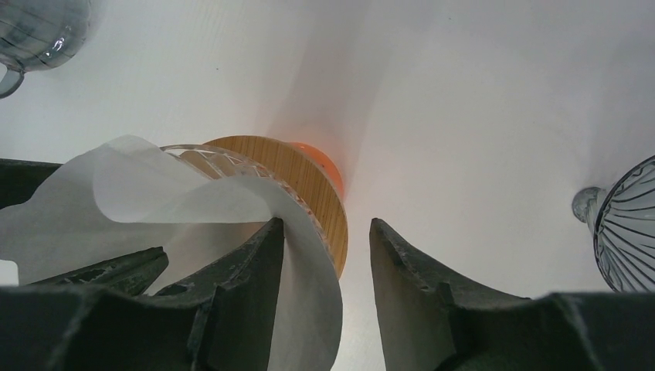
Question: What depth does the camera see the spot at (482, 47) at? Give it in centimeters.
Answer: 27.3

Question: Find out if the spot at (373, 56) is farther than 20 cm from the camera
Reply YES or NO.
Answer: YES.

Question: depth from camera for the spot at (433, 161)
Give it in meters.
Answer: 0.289

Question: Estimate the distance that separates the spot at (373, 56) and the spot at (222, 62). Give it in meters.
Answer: 0.131

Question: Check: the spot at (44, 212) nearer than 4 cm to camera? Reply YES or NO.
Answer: NO.

